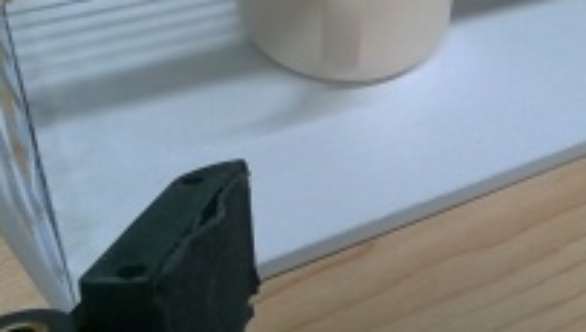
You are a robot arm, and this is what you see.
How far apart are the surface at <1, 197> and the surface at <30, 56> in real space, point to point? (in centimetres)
About 12.5 centimetres, straight-line.
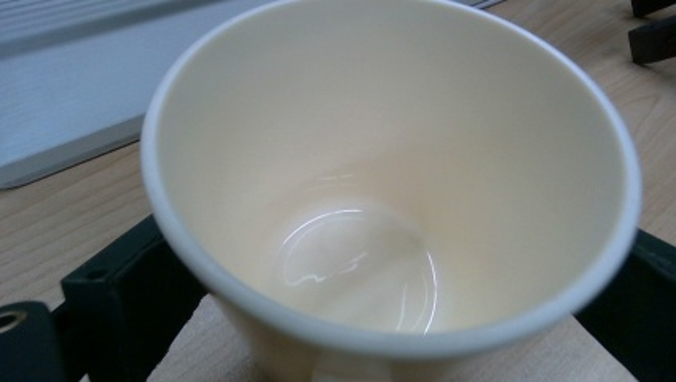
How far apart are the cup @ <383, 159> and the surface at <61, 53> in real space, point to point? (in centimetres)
About 19.0 centimetres, straight-line.
